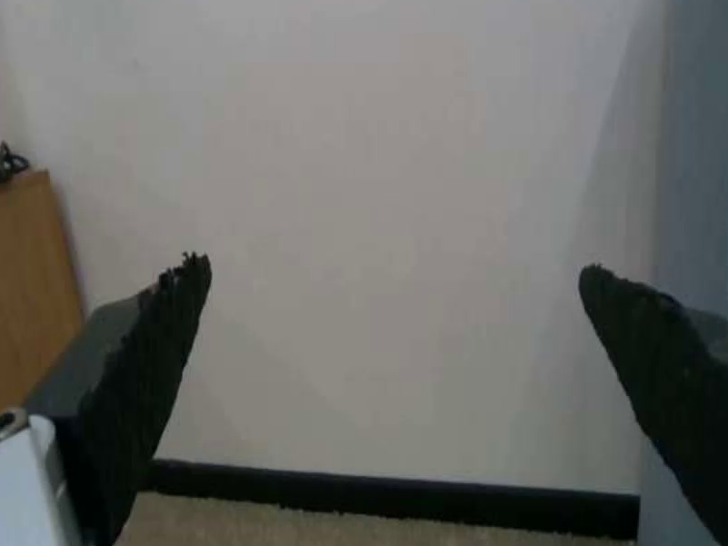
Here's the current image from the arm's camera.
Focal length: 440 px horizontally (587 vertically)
[INFO] distance between point (709,23) and point (229,25) (mm): 521
[INFO] point (466,80) depth value (mm): 532
[INFO] which farther point (709,23) vs point (352,99): point (352,99)
[INFO] depth to point (145,162) (mm): 653
